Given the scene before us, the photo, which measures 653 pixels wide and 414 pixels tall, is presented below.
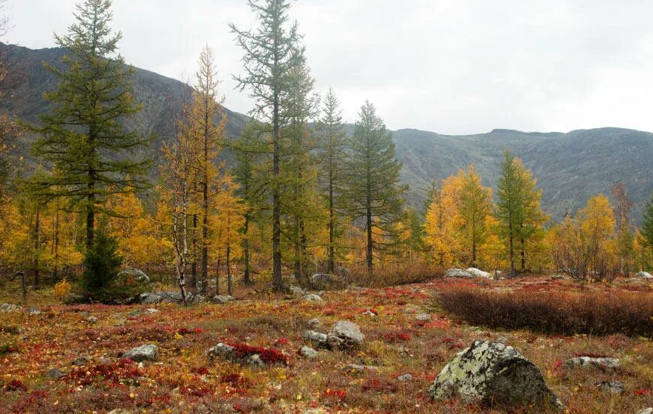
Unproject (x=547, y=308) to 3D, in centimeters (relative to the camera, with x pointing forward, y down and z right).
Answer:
(1513, 372, 815)

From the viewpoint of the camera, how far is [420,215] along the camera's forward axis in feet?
219

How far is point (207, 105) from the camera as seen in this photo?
82.4 feet

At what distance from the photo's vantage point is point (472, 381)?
809 centimetres

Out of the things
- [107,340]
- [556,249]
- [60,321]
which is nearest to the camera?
[107,340]

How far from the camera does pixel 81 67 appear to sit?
79.6 feet

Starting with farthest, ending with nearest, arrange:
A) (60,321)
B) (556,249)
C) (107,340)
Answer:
(556,249)
(60,321)
(107,340)

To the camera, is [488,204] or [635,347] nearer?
[635,347]

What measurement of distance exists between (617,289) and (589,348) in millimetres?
11066

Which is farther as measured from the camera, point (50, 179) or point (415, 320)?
point (50, 179)

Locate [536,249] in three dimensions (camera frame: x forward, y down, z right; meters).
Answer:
(36.27, 3.78, 18.49)

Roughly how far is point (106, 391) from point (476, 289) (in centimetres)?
1489

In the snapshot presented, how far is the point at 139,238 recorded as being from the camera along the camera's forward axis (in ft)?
106

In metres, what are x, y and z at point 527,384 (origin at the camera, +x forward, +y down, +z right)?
(7.75, 3.35, 3.79)

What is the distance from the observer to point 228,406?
727 cm

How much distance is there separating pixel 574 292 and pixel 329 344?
12.8m

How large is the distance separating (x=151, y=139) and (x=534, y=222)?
101 ft

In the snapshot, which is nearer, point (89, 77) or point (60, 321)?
point (60, 321)

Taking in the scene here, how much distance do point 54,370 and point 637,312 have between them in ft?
55.4

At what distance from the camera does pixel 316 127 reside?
30933 millimetres

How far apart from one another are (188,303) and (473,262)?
82.8ft

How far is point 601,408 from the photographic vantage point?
7440mm

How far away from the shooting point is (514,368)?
7.88 metres
